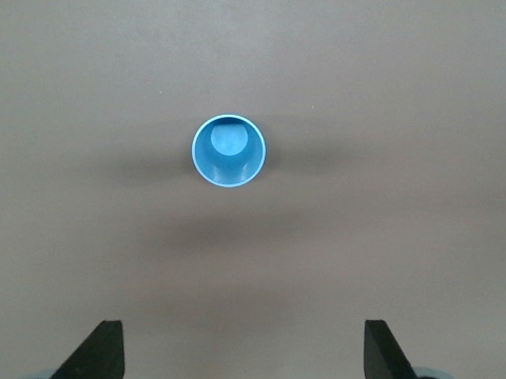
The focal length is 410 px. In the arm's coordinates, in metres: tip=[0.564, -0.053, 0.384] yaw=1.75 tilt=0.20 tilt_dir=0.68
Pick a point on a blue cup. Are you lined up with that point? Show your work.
Blue cup: pixel (229, 144)
Spot straight below the gripper: (234, 147)
Gap right in the picture ≈ -0.007 m
Gap up in the picture ≈ 0.003 m
Picture right, in the arm's axes = (cos(yaw), sin(yaw)) = (cos(1.75), sin(1.75)) = (-0.178, 0.984)
Picture up, in the arm's axes = (-sin(yaw), cos(yaw)) = (-0.984, -0.178)
Move = gap right × picture right + gap up × picture up = -0.007 × (-0.178, 0.984) + 0.003 × (-0.984, -0.178) = (-0.002, -0.007) m
Target = tip + move = (0.564, -0.053) + (-0.002, -0.007) = (0.562, -0.060) m
Distance to move = √((-0.002)² + (-0.007)²) = 0.007 m
Lined up (within 0.02 m)? 0.007 < 0.02, so yes
